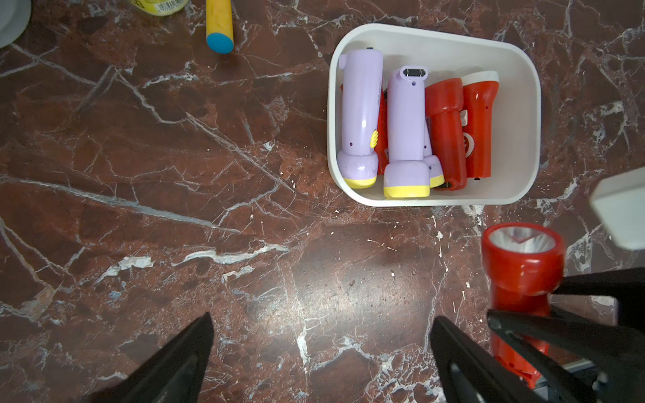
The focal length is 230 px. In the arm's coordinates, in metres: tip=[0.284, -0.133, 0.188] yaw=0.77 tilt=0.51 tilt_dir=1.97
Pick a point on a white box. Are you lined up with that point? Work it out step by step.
White box: at (516, 104)
Where the gripper would land: (291, 245)
Error right in the picture ≈ 0.268 m
Error up in the picture ≈ 0.157 m
Picture right, in the arm's axes = (cos(yaw), sin(yaw)) = (cos(0.77), sin(0.77)) = (0.718, 0.696)
Picture up, in the arm's axes = (-sin(yaw), cos(yaw)) = (-0.696, 0.718)
Move = error right · picture right + error up · picture up = 0.268 · (0.718, 0.696) + 0.157 · (-0.696, 0.718) = (0.083, 0.299) m
Goal = tip + move = (0.284, -0.133) + (0.083, 0.299) = (0.367, 0.166) m
Distance to move = √(0.083² + 0.299²) = 0.310 m
Lined up (within 0.02 m)? 0.310 ≥ 0.02, so no
